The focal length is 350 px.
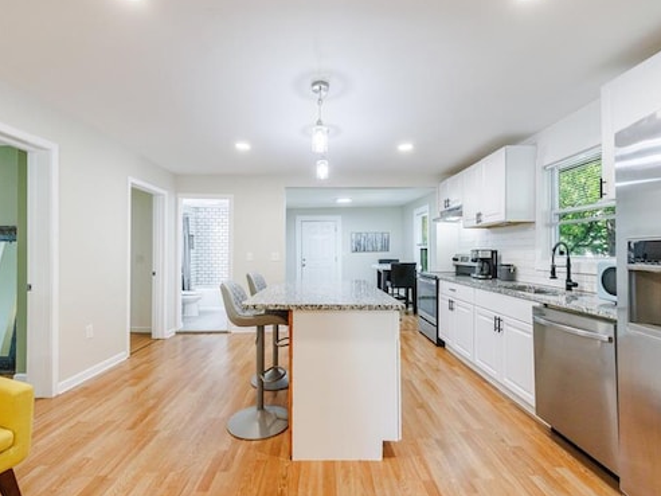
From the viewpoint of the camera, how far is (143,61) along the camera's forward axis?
2.05m

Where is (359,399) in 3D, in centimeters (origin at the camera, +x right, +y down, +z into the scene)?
(16, 86, 196)

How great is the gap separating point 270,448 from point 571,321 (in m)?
1.90

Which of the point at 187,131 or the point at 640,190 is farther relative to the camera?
the point at 187,131

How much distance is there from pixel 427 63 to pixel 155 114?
2.21 meters

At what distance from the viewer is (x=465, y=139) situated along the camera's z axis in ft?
11.9

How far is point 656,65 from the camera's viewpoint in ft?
6.21

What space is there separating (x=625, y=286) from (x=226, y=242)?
6951 mm

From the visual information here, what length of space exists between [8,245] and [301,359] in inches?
136

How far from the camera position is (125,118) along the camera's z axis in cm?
296

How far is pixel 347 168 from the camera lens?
483 centimetres

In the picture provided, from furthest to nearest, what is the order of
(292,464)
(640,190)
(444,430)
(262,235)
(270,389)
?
(262,235)
(270,389)
(444,430)
(292,464)
(640,190)

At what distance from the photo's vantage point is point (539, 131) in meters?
3.37

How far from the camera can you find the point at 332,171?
4954mm

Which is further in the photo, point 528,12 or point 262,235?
point 262,235

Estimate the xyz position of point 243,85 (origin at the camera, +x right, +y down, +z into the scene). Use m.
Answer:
(-0.60, -1.12, 2.36)

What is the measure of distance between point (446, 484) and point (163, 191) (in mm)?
4503

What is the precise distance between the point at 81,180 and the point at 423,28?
121 inches

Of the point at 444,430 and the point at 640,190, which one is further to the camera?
the point at 444,430

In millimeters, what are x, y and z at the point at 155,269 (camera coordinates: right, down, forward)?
(-2437, 296, 4711)

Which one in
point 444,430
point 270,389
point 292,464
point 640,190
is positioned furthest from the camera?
point 270,389

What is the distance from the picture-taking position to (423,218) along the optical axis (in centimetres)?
731

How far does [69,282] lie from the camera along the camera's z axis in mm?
2904
